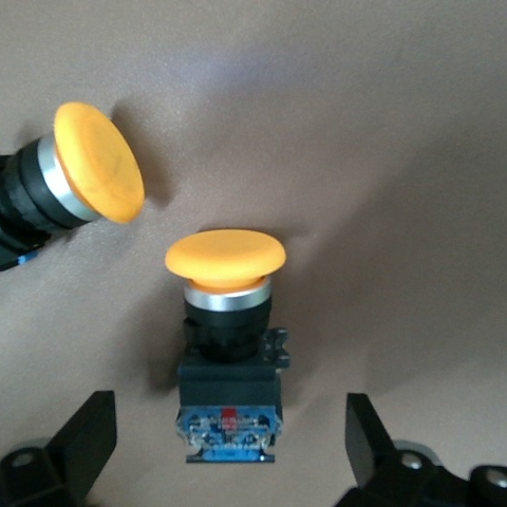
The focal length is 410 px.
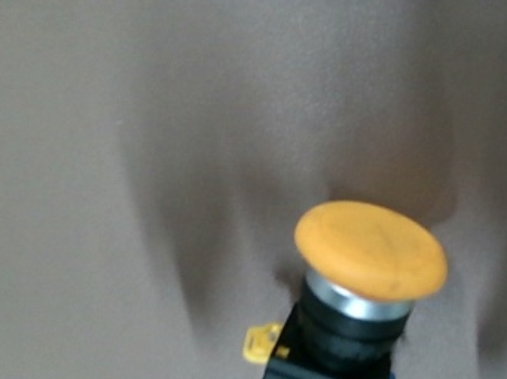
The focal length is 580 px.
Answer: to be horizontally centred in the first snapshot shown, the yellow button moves right.
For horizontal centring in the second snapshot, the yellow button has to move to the left.
